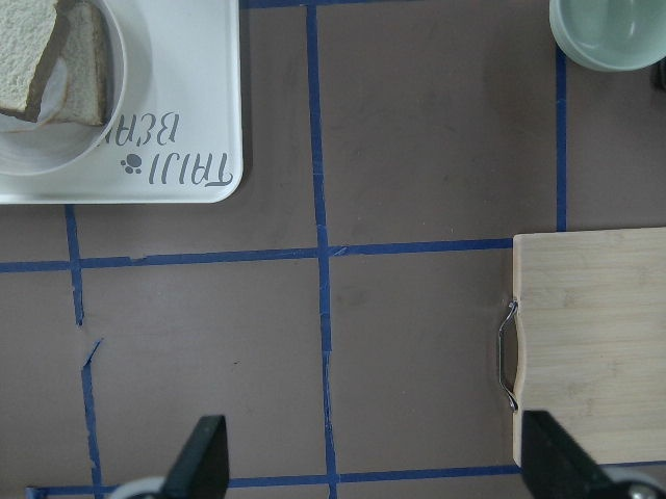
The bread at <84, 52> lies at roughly 42.9 cm from the camera.
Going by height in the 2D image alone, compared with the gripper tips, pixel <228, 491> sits lower.
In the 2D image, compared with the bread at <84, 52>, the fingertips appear lower.
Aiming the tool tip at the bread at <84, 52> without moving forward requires 23.7 cm to the left and 20.9 cm up.
